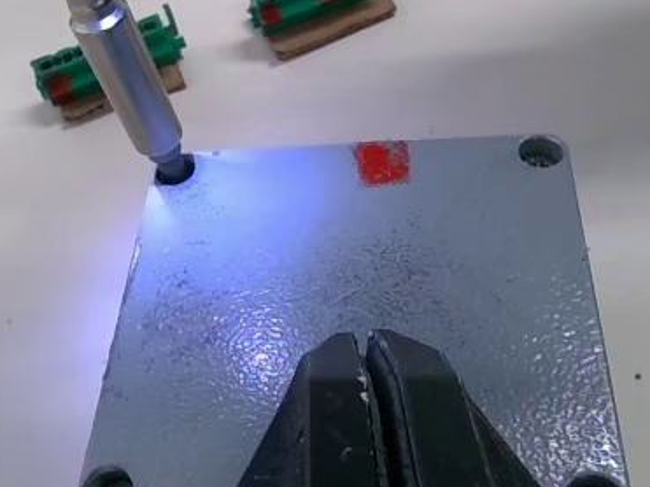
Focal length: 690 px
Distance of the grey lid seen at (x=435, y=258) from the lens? Close to 11.6 cm.
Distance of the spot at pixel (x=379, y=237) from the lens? Close to 12.0 cm.
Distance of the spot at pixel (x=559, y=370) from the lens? Close to 10.3 cm.
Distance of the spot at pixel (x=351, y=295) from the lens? Close to 11.3 cm.
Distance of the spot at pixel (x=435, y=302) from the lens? Close to 11.1 cm.
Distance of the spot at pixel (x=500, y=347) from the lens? Close to 10.5 cm.
